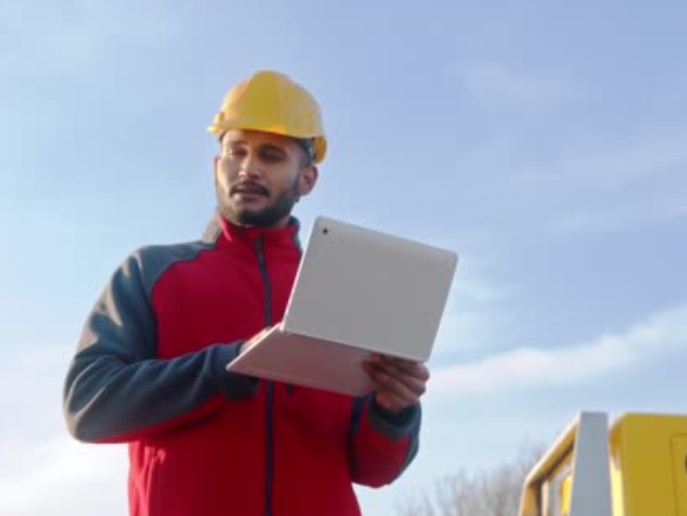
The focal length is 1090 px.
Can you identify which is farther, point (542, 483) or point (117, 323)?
point (542, 483)

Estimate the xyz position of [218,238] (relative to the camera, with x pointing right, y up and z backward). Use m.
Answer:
(-0.35, 0.06, -3.06)

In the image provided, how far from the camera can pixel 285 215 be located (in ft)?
9.96

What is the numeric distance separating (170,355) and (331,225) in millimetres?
833

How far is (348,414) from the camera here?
2861mm

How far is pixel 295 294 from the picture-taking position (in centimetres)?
216

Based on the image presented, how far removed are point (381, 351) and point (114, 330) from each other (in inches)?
32.8

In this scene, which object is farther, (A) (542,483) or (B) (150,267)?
(A) (542,483)

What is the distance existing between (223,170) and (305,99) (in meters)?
0.33

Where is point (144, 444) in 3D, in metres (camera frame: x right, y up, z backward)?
(-0.49, -0.46, -2.73)

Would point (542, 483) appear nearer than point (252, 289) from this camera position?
No

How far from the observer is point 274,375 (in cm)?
245

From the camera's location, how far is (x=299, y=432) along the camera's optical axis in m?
2.72

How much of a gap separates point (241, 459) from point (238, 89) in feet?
3.52

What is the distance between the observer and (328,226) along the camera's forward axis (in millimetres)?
2160

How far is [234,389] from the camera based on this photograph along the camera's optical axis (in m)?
2.53

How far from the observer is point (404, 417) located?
2.69 meters

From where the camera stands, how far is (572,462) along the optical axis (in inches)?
139

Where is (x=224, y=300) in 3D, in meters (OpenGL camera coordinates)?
(-0.31, -0.11, -2.86)

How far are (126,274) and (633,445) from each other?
5.19ft

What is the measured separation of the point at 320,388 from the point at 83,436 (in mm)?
580
